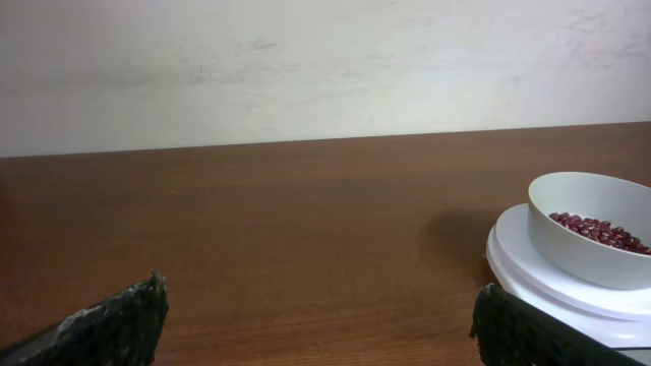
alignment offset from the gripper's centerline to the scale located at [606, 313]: 21.3 centimetres to the right, then 12.5 centimetres down
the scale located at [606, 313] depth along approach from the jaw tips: 10.9 centimetres
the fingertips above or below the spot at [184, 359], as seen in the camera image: above
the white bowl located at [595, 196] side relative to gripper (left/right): right
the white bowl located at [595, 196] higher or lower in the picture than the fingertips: higher
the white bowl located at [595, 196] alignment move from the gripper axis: 26.0 centimetres to the right, then 7.8 centimetres down
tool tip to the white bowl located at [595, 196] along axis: 20.8 centimetres
